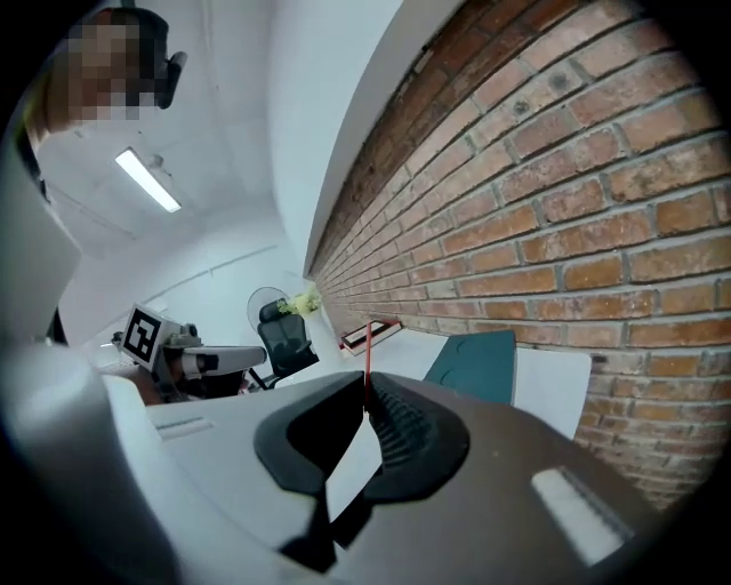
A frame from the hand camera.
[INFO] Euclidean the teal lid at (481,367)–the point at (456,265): 257 mm
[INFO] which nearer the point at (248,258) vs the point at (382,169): The point at (382,169)
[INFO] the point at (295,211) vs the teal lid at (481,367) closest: The teal lid at (481,367)
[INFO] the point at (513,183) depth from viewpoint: 224 mm
